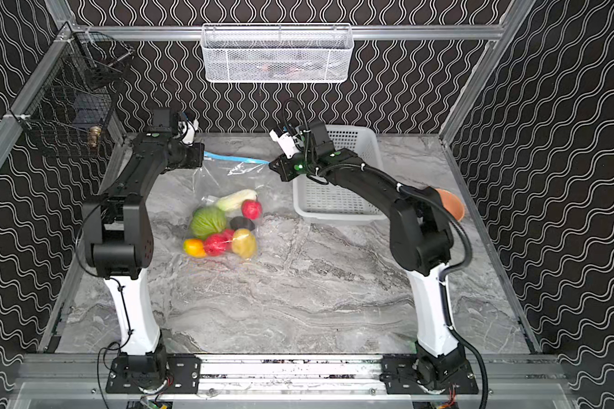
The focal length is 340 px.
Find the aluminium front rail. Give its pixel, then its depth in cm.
(523, 377), 77.2 cm
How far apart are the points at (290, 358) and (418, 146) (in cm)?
82.3
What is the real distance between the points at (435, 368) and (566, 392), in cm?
34.8
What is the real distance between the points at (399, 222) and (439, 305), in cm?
19.1
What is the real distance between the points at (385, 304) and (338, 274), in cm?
13.3
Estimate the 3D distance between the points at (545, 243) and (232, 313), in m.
0.771
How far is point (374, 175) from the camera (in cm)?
66.7
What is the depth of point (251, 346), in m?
0.803
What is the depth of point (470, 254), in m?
0.500
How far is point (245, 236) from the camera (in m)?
0.871
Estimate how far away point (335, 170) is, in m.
0.731
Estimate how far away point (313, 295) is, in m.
0.879
